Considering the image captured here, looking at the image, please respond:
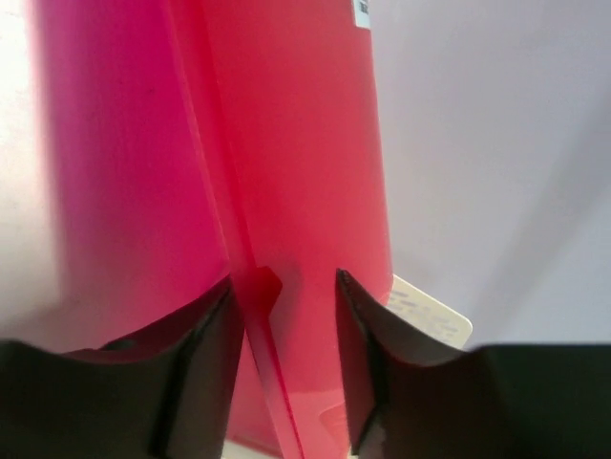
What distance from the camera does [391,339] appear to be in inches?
3.15

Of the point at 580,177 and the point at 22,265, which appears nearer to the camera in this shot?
the point at 22,265

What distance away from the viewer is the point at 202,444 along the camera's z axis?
8.4cm

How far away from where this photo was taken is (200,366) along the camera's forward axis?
3.16 inches

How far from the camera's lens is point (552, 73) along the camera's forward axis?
1.306ft

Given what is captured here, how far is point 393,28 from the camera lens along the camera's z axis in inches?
16.21

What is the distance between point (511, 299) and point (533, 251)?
93mm

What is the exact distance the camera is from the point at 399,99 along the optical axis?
45.1 cm

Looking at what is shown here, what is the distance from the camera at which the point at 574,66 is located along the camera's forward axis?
391 mm

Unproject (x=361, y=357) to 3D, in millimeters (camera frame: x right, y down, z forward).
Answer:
(11, 24, 74)

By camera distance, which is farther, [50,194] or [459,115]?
[459,115]

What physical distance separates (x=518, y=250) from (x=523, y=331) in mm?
161

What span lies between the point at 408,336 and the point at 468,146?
439mm

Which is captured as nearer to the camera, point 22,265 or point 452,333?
point 22,265

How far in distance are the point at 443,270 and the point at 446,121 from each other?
0.227 meters

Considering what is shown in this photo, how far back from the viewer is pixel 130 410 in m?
0.055

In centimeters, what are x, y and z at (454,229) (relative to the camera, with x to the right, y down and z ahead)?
(21.1, -0.7, 52.8)
